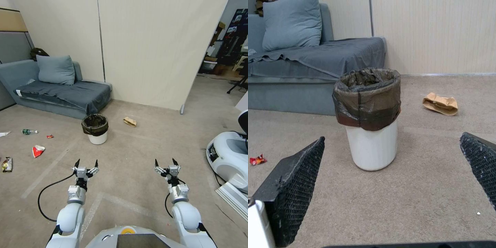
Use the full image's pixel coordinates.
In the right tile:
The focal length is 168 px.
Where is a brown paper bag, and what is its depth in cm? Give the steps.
Pixel: (440, 103)
Edge pixels: (422, 100), (457, 108)
Span in the image = √((457 − 422)² + (108 − 100)²) = 36 px
True span ≈ 20.6 cm
Distance = focal length × true span / span in the image = 168 × 20.6 / 36 = 96.1 cm
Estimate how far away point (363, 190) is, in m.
0.590
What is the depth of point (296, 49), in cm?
136.1
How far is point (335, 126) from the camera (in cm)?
99.2
